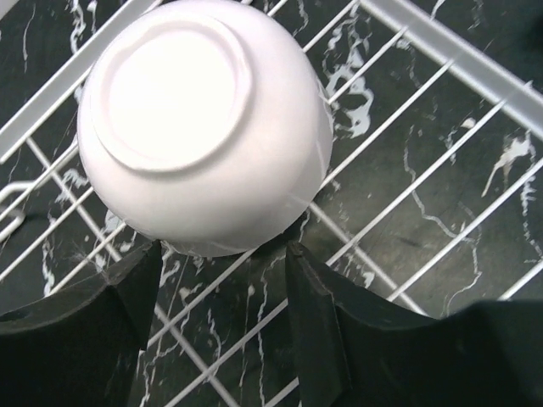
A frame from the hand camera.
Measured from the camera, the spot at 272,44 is 121 mm away.
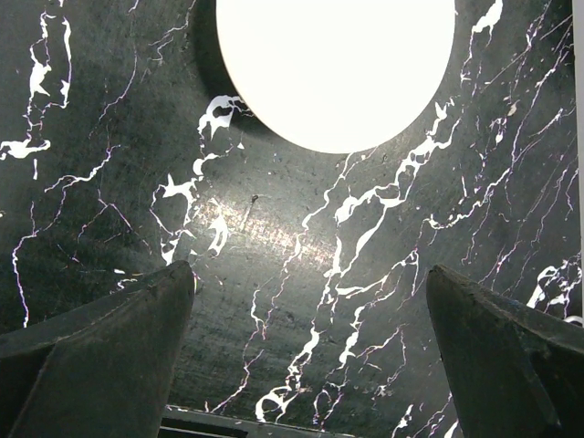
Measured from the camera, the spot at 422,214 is 293 mm away.
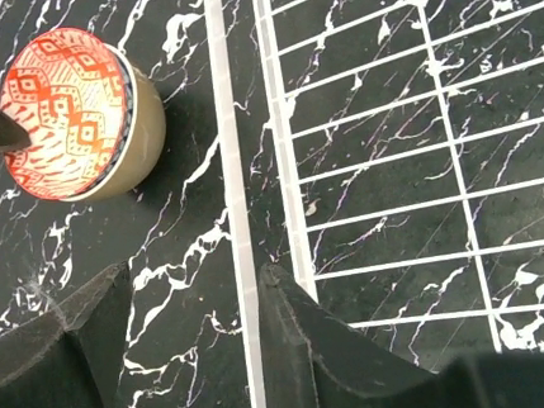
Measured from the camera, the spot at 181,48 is 423 mm away.
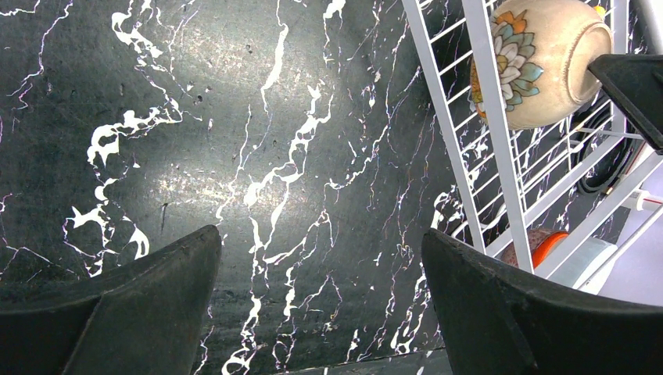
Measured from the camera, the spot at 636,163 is 560 mm away.
